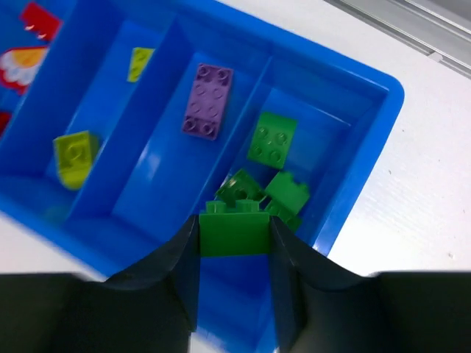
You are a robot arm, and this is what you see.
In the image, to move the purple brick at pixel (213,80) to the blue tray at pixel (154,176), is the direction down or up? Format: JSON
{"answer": "down"}
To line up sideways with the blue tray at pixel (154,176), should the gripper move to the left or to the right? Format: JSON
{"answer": "left"}
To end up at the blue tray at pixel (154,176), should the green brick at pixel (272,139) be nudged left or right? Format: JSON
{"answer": "left"}
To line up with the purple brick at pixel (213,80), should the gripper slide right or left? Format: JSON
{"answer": "left"}
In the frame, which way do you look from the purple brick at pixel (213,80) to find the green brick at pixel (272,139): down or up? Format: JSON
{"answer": "down"}
